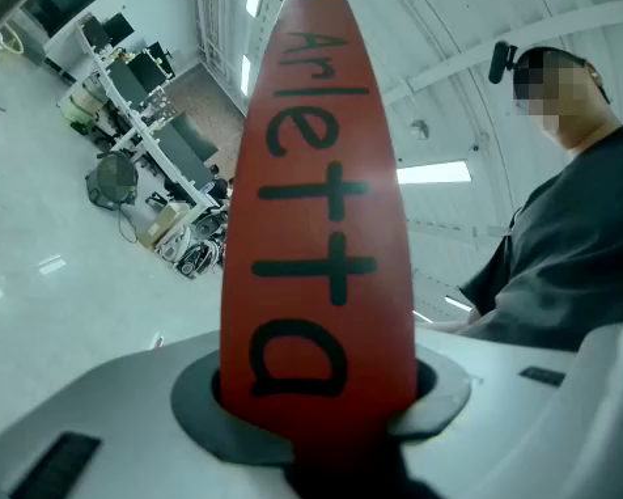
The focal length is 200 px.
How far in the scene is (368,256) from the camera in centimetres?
6.0

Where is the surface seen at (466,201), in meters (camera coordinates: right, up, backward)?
(1.935, 0.555, -2.013)

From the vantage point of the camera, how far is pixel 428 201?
8.521 ft

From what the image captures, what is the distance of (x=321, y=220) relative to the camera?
0.206 ft

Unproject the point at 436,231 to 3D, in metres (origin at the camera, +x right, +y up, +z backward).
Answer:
(2.033, 0.256, -2.872)

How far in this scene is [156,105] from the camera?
162.2 cm

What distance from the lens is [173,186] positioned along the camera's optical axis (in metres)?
2.511

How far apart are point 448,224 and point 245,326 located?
10.978 feet

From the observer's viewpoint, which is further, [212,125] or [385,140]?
[212,125]

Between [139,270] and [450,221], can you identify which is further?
[450,221]

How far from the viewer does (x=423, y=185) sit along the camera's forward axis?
2428 mm

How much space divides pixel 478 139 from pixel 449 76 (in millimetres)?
650

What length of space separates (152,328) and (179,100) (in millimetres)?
5417

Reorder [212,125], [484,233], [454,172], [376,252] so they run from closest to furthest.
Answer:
[376,252], [454,172], [484,233], [212,125]

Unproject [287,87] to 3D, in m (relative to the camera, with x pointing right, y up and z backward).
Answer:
(-0.012, 0.073, -0.071)

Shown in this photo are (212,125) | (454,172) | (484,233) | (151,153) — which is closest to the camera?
(454,172)

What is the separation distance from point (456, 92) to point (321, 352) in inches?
85.27

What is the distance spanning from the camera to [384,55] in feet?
4.335

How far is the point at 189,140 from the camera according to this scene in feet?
5.912

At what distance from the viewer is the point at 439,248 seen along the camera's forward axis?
3.156 metres

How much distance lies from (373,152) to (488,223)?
9.532 feet

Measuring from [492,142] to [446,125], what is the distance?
483 mm
